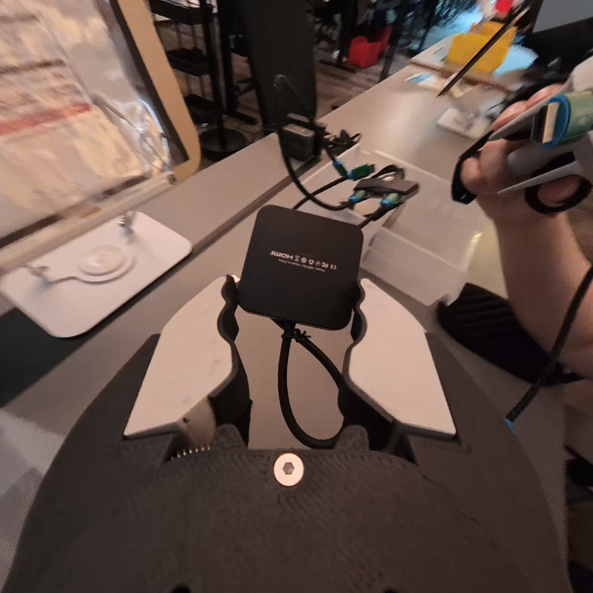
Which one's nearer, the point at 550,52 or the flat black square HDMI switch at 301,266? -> the flat black square HDMI switch at 301,266
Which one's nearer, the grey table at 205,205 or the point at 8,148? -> the point at 8,148
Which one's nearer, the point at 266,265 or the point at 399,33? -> the point at 266,265
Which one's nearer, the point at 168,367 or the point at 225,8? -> the point at 168,367
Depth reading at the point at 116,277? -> It's 37.8cm away.
